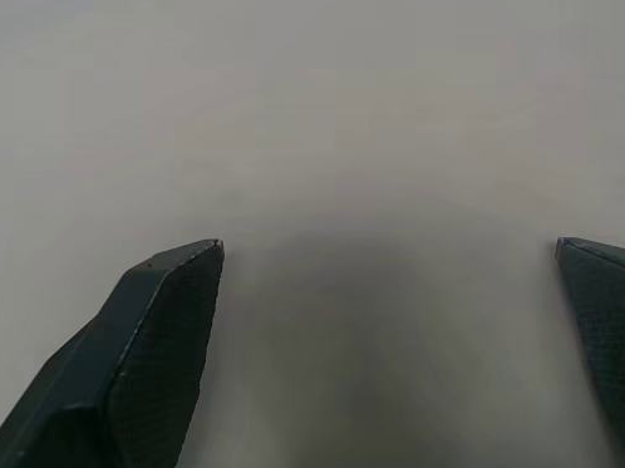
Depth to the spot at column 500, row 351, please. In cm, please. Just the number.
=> 9.2
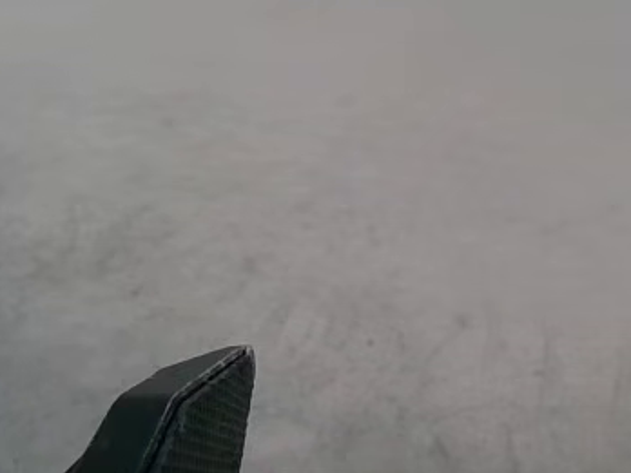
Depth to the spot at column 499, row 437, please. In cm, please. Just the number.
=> 17.3
